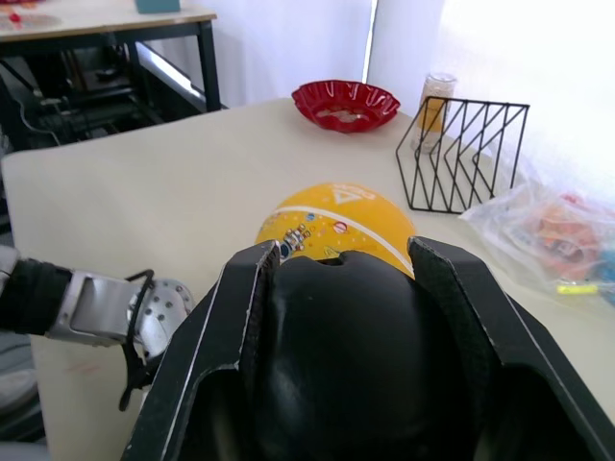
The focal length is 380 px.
Weighing the spot at pixel (461, 207) against the spot at pixel (381, 127) for camera distance, the nearer is the spot at pixel (461, 207).
Weighing the spot at pixel (68, 334) against the spot at pixel (352, 432) for camera distance, the nearer is the spot at pixel (352, 432).
Weighing the spot at pixel (462, 69) against the spot at pixel (279, 334) for camera distance, the nearer is the spot at pixel (279, 334).
As the crow flies, the spot at pixel (462, 69) to the spot at pixel (279, 334) is eighty-nine centimetres.
The range from the camera to the spot at pixel (30, 280) is thirty-one centimetres.
